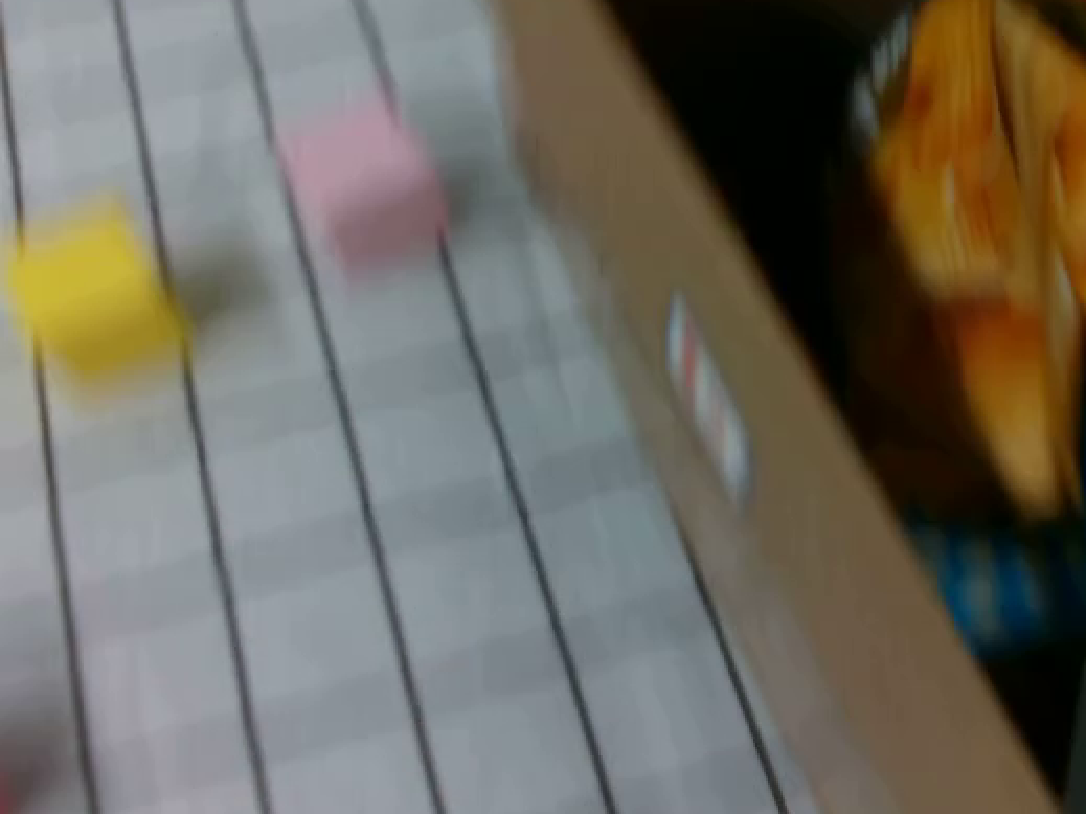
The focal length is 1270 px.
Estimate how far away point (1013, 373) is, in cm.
23.1
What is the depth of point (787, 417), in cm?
19.8
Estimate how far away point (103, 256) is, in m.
0.336
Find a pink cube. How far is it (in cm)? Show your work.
Location: (360, 172)
Edges: (337, 116), (393, 256)
Span in the image = √((393 − 337)² + (256 − 116)²) = 151 px
Physical span ≈ 4.2 cm
Depth = focal length × physical span / span in the image = 1270 × 4.2 / 151 = 35.3 cm
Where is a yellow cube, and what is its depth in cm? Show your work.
Location: (95, 308)
Edges: (50, 222), (127, 368)
Span in the image = √((127 − 50)² + (368 − 222)²) = 165 px
Physical span ≈ 4.3 cm
Depth = focal length × physical span / span in the image = 1270 × 4.3 / 165 = 33.1 cm
